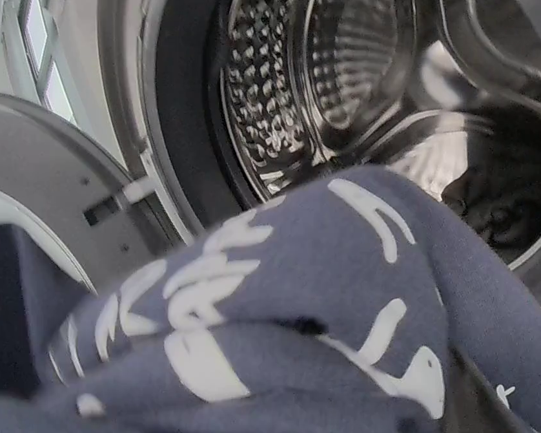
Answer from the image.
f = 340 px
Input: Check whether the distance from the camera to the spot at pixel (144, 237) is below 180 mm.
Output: no
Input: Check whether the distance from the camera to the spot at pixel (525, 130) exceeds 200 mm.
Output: yes
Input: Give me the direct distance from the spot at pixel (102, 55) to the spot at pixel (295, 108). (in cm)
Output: approximately 30.4 cm
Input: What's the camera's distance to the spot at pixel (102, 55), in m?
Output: approximately 0.306 m
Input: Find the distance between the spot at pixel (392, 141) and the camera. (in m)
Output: approximately 0.452 m
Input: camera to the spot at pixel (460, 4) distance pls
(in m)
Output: approximately 0.286 m
